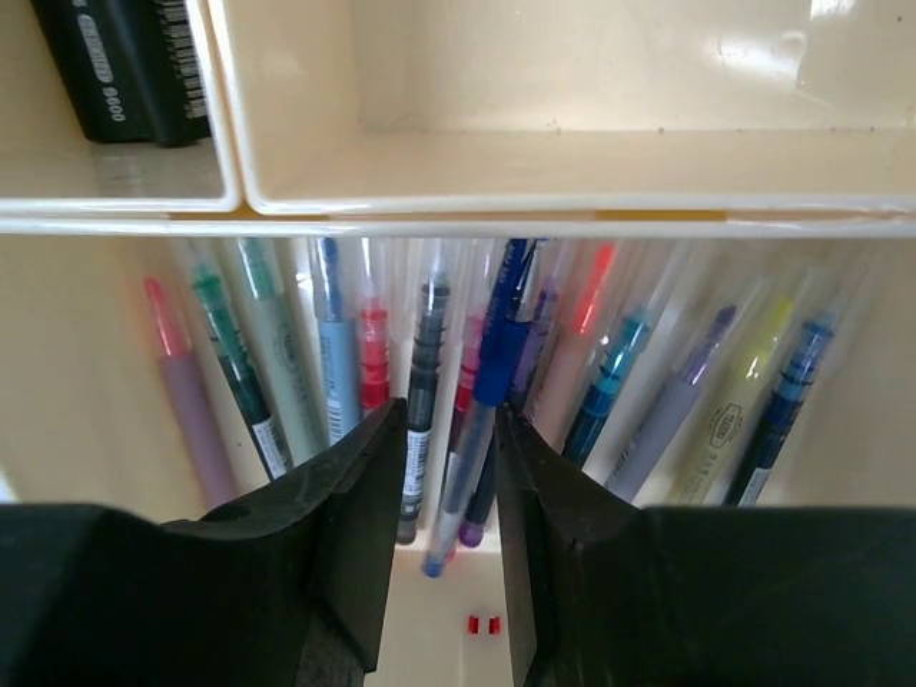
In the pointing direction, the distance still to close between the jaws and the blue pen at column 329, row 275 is 4.0cm.
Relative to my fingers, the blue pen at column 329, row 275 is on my left.
